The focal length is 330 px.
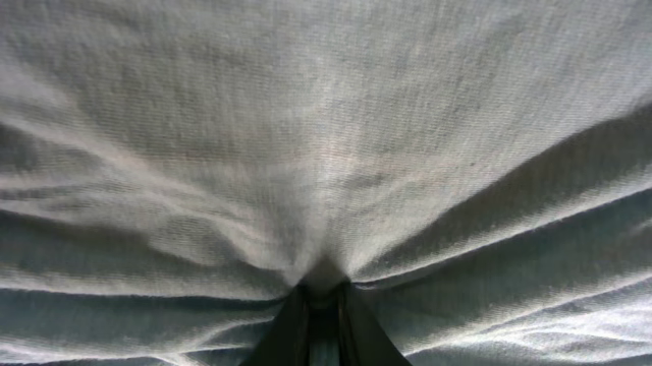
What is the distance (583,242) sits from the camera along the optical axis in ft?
0.297

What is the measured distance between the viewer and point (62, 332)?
0.087 m

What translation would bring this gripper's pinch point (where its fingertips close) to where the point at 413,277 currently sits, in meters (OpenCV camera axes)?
(0.026, -0.007, 0.000)

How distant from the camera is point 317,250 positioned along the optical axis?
8.3 centimetres

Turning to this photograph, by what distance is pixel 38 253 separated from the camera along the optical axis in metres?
0.076

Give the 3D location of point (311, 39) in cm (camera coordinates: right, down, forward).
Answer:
(-0.3, -2.4, 5.5)

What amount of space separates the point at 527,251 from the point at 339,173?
0.062 meters

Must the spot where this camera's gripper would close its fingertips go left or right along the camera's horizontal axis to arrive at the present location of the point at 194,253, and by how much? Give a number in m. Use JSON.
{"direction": "left", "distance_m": 0.033}

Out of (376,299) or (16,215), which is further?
(376,299)

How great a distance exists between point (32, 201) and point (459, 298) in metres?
0.110

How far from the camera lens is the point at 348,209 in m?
0.077

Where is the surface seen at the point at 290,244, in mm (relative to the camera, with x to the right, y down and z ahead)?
(-9, 15, 82)

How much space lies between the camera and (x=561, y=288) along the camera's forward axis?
92 millimetres

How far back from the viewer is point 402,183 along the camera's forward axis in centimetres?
7.4

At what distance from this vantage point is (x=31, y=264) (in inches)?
2.97

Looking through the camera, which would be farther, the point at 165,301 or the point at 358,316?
the point at 165,301

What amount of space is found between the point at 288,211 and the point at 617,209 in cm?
8.7

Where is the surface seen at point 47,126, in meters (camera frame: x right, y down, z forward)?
(-0.053, -0.011, 0.062)

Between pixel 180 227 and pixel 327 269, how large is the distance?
3.8cm

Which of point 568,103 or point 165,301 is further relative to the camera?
point 165,301

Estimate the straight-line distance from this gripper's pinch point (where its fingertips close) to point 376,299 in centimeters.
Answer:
1.6

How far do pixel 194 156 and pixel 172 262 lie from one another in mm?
33

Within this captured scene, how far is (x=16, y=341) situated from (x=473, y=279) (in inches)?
4.88

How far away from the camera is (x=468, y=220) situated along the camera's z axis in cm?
8.2
